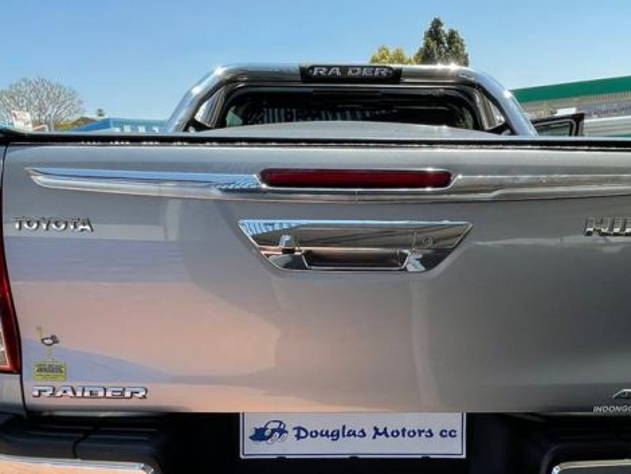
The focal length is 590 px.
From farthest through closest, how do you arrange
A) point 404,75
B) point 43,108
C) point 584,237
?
point 43,108 → point 404,75 → point 584,237

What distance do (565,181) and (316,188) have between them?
0.64m

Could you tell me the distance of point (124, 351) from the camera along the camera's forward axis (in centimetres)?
157

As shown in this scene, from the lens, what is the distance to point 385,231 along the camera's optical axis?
58.4 inches

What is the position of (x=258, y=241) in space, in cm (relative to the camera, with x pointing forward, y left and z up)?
(150, 14, -1)

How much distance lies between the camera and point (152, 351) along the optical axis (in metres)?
1.56

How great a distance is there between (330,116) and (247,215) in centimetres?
239

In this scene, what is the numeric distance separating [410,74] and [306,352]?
88.8 inches

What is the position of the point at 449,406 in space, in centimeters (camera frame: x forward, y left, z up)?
(154, -36, -46)

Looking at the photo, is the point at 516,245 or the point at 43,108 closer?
the point at 516,245

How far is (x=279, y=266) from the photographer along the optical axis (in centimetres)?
150

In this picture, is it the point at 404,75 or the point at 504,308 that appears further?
the point at 404,75

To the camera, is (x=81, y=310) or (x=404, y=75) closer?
(x=81, y=310)

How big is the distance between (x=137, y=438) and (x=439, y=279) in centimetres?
89

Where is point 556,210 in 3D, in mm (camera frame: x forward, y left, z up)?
(1475, -617, 68)

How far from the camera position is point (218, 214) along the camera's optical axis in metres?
1.50

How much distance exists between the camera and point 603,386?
152 centimetres

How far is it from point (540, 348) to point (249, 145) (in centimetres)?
94

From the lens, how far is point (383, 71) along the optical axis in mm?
3275

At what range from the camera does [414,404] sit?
5.07 feet

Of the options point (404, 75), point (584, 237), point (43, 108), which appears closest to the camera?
point (584, 237)

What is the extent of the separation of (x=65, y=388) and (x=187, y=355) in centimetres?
35

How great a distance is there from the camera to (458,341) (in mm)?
1502
